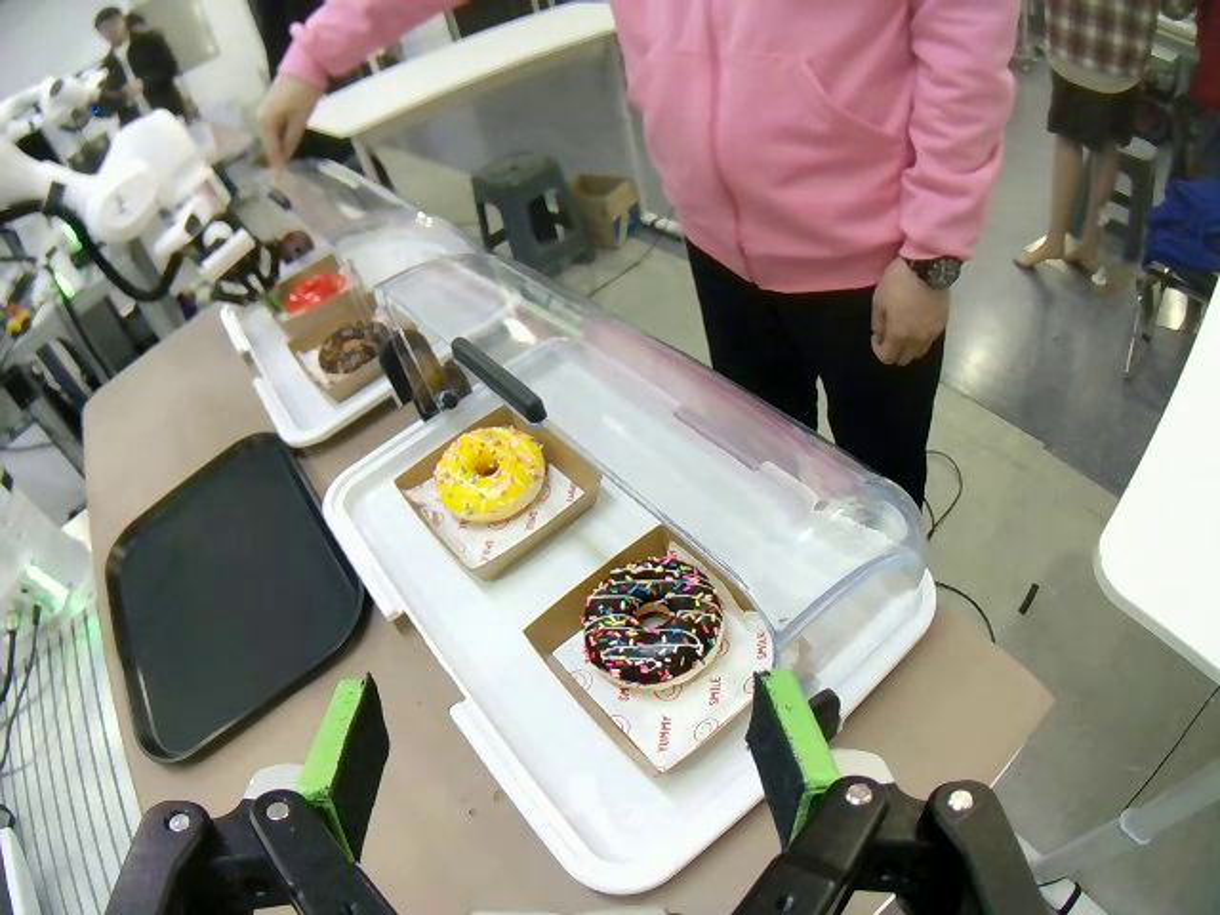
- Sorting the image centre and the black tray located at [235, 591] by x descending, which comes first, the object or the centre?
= the centre
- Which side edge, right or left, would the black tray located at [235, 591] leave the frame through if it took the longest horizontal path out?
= right
